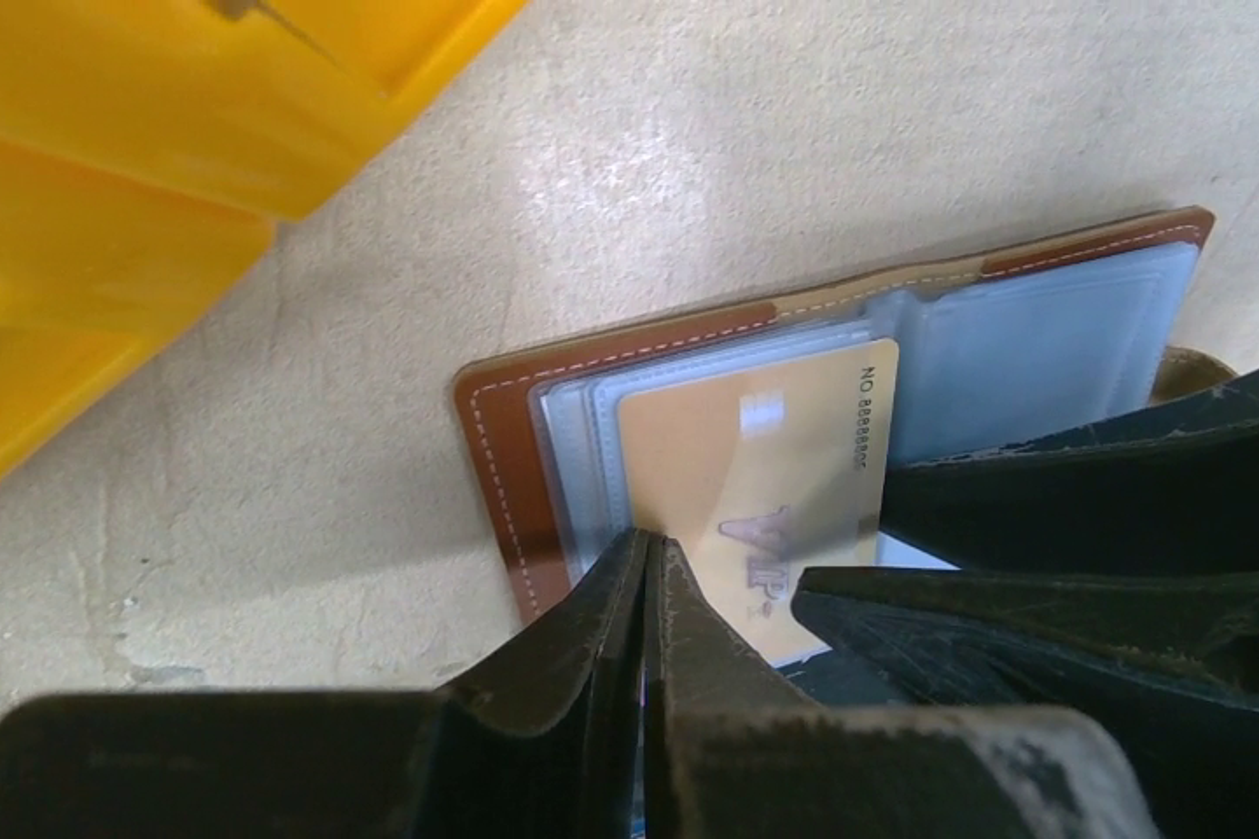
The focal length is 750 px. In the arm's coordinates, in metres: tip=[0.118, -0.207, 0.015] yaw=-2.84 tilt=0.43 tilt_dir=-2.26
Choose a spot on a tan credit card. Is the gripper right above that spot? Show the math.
Tan credit card: at (756, 444)
Going straight down, the gripper lands at: (630, 513)
Error right in the image: about 0.022 m
Error up in the image: about 0.020 m
Image right, in the arm's axes = (cos(yaw), sin(yaw)) = (cos(-2.84), sin(-2.84)) = (-0.955, -0.297)
Image up, in the arm's axes = (-sin(yaw), cos(yaw)) = (0.297, -0.955)
Move = error right * image right + error up * image up = 0.022 * (-0.955, -0.297) + 0.020 * (0.297, -0.955) = (-0.015, -0.026) m
Goal = tip + move = (0.118, -0.207) + (-0.015, -0.026) = (0.103, -0.233) m
Length of the move = sqrt((-0.015)^2 + (-0.026)^2) = 0.030 m
Lined up (within 0.02 m)? 0.030 >= 0.02, so no
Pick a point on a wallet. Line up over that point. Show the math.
Wallet: at (1029, 324)
Going straight down, the gripper lands at: (630, 513)
Error right in the image: about 0.083 m
Error up in the image: about 0.035 m
Image right, in the arm's axes = (cos(yaw), sin(yaw)) = (cos(-2.84), sin(-2.84)) = (-0.955, -0.297)
Image up, in the arm's axes = (-sin(yaw), cos(yaw)) = (0.297, -0.955)
Move = error right * image right + error up * image up = 0.083 * (-0.955, -0.297) + 0.035 * (0.297, -0.955) = (-0.069, -0.058) m
Goal = tip + move = (0.118, -0.207) + (-0.069, -0.058) = (0.049, -0.265) m
Length of the move = sqrt((-0.069)^2 + (-0.058)^2) = 0.090 m
Lined up before the move (within 0.02 m)? 0.090 >= 0.02, so no
